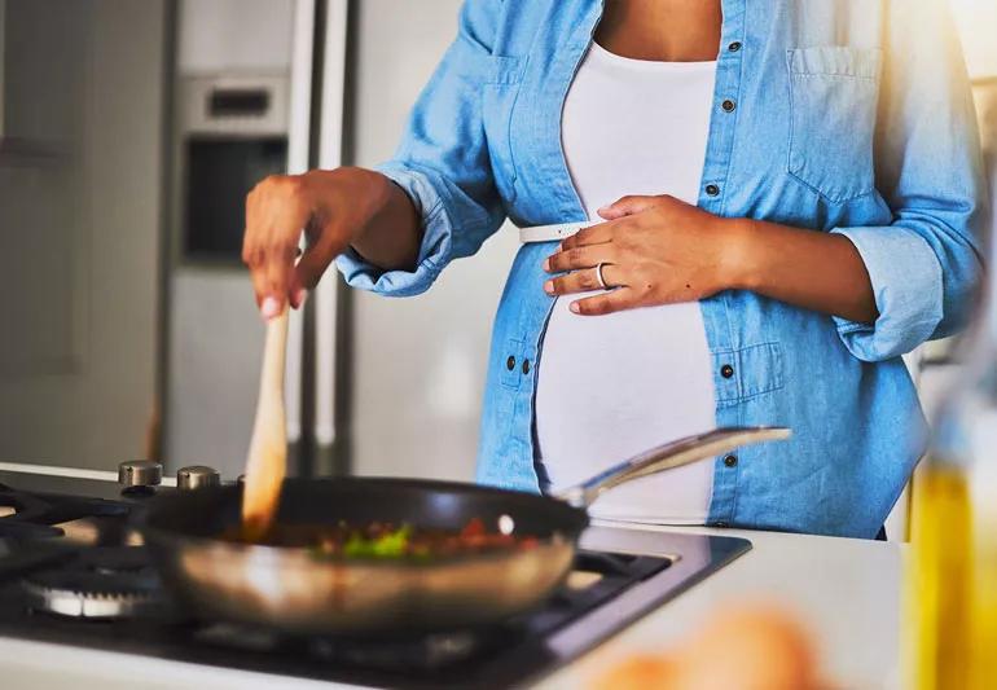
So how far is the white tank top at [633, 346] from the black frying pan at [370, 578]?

0.90 m

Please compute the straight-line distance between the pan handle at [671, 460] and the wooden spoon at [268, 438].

0.28 m

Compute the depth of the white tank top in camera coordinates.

2.03 m

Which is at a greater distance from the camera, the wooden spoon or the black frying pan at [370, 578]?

The wooden spoon

